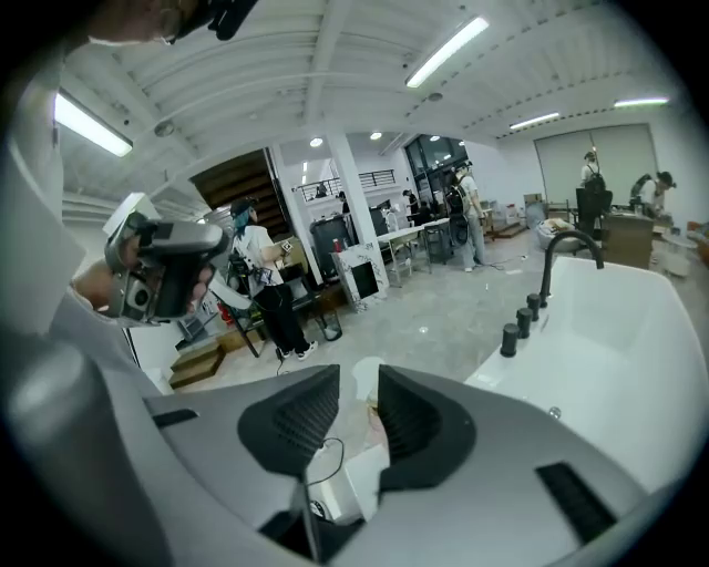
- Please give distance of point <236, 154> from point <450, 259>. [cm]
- 399 cm
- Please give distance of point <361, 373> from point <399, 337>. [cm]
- 49 cm
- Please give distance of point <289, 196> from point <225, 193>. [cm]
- 142 cm
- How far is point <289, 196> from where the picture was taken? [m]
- 2.19 m
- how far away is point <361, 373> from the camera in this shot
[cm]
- 119 cm
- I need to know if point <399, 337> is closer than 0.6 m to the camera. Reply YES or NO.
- NO
